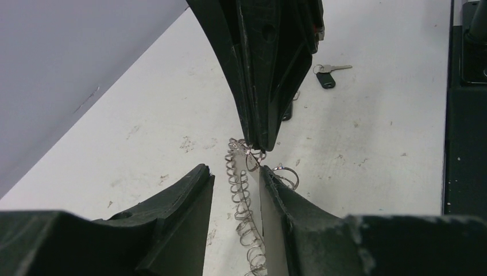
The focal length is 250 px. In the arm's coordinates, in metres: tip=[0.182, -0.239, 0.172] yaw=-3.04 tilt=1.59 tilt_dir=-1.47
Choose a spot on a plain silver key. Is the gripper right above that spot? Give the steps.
Plain silver key: pixel (327, 68)
Where the gripper would land: (282, 251)
Offset right in the picture ≈ 0.105 m
Offset up in the picture ≈ 0.287 m
Picture right, in the arm's axes = (cos(yaw), sin(yaw)) = (cos(-3.04), sin(-3.04)) = (-0.995, -0.101)
Picture up, in the arm's axes = (-sin(yaw), cos(yaw)) = (0.101, -0.995)
Move = offset right × picture right + offset up × picture up = 0.105 × (-0.995, -0.101) + 0.287 × (0.101, -0.995) = (-0.075, -0.296) m
Target = tip + move = (0.182, -0.239) + (-0.075, -0.296) = (0.107, -0.535) m
Distance to move = √((-0.075)² + (-0.296)²) = 0.305 m
Lined up (within 0.02 m)? 0.305 ≥ 0.02, so no
